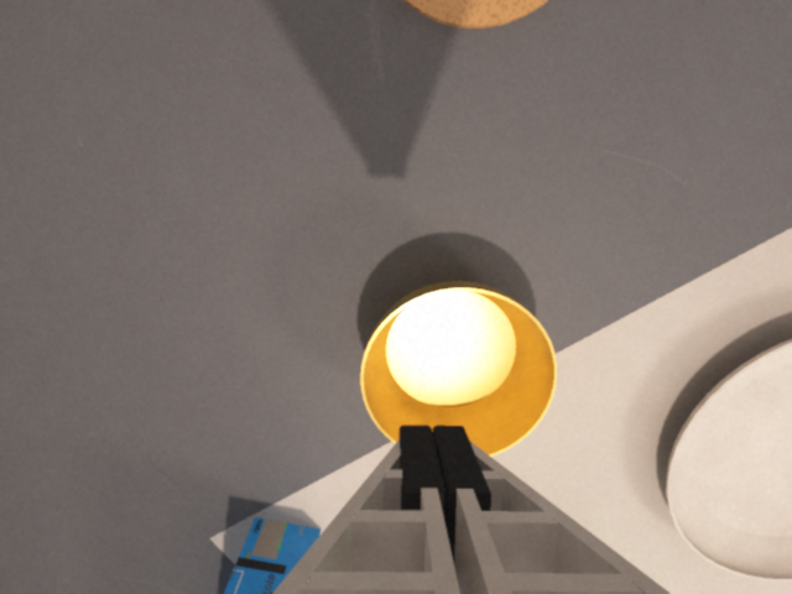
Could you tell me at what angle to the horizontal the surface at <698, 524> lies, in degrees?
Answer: 22°
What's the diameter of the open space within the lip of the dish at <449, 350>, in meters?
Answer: 0.087 m
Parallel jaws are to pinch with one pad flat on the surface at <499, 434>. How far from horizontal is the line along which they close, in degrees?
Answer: 7°
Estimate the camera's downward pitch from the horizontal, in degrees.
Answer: 72°
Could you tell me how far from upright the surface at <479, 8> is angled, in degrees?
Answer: 90°
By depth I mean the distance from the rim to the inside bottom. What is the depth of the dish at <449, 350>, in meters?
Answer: 0.032 m
